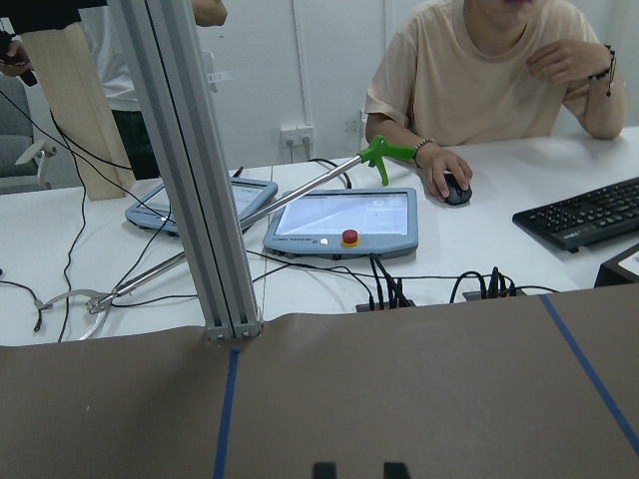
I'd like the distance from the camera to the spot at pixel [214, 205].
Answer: 18.8 in
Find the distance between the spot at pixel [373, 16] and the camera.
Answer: 85.3 in
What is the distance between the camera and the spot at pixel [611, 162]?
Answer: 42.9 in
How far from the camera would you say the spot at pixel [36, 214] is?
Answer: 44.9 in
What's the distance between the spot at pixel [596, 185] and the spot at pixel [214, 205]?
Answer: 35.4 in
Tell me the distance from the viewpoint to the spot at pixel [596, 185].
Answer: 39.9 in
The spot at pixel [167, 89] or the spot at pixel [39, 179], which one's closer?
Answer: the spot at pixel [167, 89]
